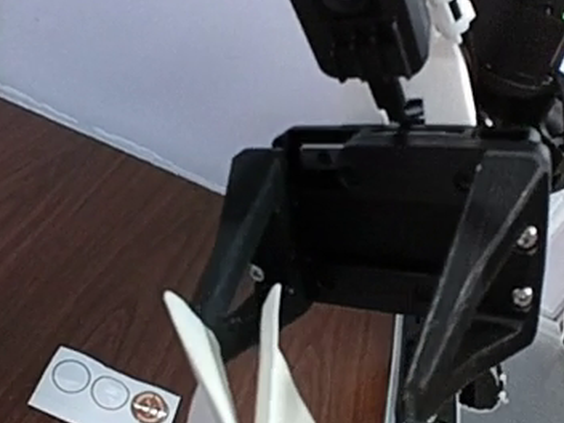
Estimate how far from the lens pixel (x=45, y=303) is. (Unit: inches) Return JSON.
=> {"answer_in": 18.4}
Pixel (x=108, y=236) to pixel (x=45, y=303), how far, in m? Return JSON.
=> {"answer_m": 0.125}
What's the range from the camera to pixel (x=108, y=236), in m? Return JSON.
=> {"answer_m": 0.574}
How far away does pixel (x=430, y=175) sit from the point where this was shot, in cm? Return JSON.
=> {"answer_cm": 17.1}
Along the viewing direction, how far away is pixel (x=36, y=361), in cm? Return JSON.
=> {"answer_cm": 41.5}
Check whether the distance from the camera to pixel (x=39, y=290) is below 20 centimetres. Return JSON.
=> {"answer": false}
